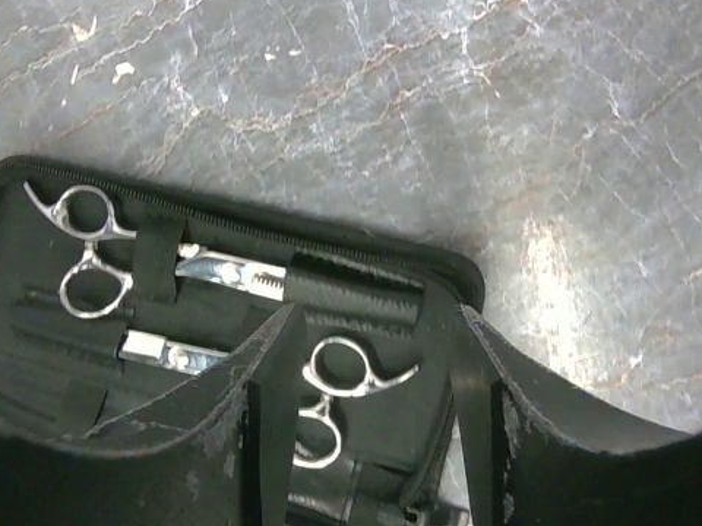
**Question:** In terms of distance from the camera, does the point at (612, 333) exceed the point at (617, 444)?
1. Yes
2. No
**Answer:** 1. Yes

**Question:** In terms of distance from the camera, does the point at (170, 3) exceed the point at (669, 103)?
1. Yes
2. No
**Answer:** 1. Yes

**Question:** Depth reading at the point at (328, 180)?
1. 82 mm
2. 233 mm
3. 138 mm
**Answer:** 2. 233 mm

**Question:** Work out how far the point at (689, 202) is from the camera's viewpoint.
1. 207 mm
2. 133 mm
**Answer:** 1. 207 mm

